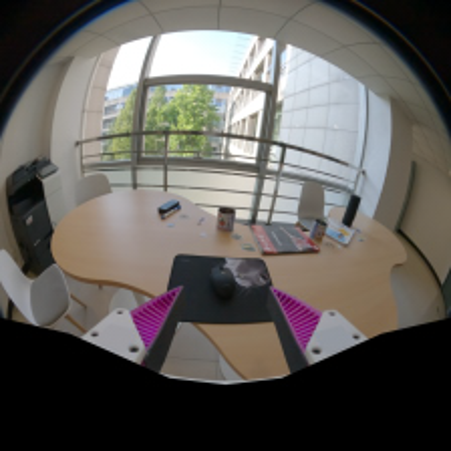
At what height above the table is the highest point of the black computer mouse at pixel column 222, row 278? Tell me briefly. It reaches 4.0 cm.
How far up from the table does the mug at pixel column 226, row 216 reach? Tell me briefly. I'd say 8.2 cm.
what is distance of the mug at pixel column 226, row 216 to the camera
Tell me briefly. Depth: 69.7 cm.
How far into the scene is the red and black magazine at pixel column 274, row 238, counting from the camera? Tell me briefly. Approximately 71.9 cm.
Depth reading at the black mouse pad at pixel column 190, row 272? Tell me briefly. Its depth is about 49.8 cm.
